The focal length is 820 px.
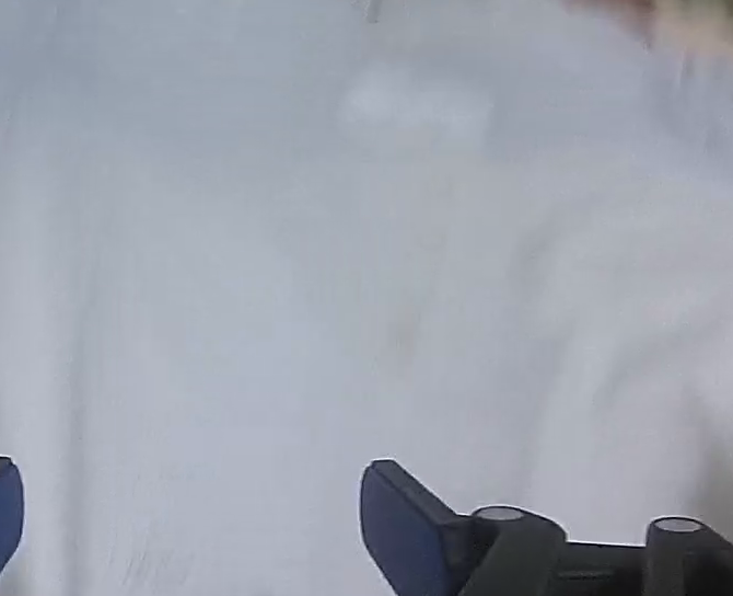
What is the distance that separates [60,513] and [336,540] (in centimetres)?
11.7

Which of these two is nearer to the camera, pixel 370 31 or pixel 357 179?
pixel 357 179

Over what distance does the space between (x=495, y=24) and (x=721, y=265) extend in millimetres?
307

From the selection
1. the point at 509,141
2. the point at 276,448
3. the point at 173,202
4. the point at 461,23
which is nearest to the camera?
the point at 276,448

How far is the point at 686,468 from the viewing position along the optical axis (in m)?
0.42

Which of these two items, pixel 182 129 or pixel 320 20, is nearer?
pixel 182 129

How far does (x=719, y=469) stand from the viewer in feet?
1.39

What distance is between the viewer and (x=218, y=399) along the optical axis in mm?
372

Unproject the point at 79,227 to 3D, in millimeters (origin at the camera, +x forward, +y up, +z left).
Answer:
(426, 39, 156)

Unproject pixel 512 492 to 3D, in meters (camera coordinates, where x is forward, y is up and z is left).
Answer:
(0.374, -0.090, -0.071)

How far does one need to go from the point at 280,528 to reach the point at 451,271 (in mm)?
190

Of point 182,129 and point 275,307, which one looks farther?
point 182,129

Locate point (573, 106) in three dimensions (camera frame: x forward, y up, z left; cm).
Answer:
(65.0, 15.4, -17.5)

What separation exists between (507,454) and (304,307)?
12.7 cm

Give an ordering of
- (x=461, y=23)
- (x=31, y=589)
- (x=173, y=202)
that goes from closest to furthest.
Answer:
(x=31, y=589) < (x=173, y=202) < (x=461, y=23)

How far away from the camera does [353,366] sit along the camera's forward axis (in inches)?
15.80

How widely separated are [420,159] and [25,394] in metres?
0.30

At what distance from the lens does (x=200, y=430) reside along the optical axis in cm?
35.9

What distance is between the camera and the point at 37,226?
42.0 centimetres

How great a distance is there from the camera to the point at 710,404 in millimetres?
458

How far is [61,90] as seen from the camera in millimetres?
513

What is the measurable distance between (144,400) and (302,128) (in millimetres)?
241

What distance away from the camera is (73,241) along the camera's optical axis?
0.42 metres
